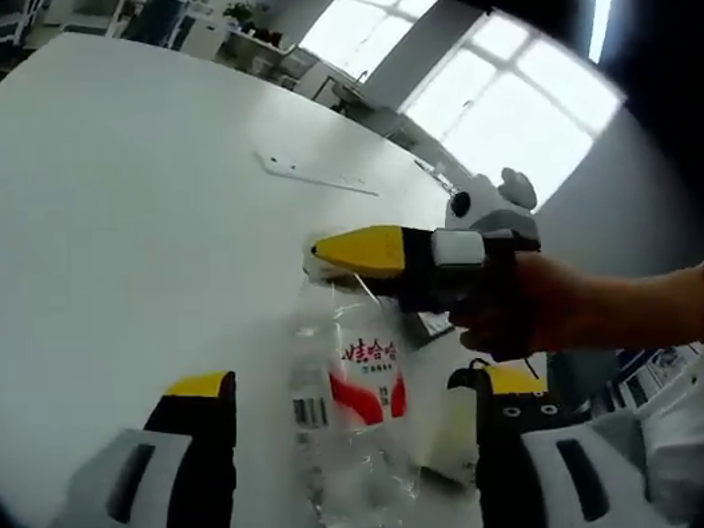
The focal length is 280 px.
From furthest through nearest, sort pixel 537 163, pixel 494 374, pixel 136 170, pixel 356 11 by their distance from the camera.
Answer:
pixel 356 11 → pixel 537 163 → pixel 136 170 → pixel 494 374

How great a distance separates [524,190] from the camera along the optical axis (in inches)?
7.94

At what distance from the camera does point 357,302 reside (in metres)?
0.14

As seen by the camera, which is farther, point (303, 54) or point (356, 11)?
point (356, 11)

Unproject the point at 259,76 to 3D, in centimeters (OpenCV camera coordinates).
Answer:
(-104.6, -207.2, 251.0)

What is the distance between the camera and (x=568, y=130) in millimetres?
1745

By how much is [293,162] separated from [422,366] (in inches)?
13.69

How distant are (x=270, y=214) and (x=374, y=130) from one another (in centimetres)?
149.5

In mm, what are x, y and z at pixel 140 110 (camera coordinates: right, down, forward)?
(-279, -196, 248)

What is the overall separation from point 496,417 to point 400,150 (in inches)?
58.49

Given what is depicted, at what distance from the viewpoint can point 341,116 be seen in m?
1.05

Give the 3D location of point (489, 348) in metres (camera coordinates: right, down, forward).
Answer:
(0.114, 0.071, 0.206)

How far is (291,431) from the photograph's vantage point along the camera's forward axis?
146mm

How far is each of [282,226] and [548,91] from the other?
9.457 ft

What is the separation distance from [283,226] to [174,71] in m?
0.47

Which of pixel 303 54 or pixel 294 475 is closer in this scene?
pixel 294 475

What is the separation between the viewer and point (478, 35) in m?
2.04

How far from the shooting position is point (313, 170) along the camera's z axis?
44.2 cm

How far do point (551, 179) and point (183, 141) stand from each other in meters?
2.64

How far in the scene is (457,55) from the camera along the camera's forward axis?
2.23 m

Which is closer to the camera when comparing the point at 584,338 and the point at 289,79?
the point at 584,338

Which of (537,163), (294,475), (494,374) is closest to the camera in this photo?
(494,374)

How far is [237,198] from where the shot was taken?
0.27 meters
